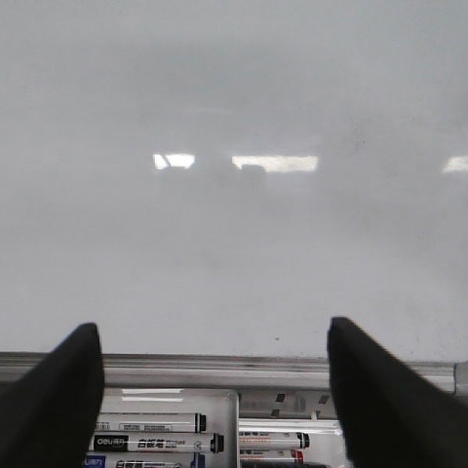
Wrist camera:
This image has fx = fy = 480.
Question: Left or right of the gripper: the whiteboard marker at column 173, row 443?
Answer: Left

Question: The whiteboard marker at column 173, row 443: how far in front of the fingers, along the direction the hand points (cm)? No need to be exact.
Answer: 22 cm

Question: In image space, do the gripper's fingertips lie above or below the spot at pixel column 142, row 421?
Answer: Above

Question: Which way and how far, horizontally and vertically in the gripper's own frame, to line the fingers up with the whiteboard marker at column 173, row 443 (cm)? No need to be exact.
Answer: 3 cm to the left, 24 cm down

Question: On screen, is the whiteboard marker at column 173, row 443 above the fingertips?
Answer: No

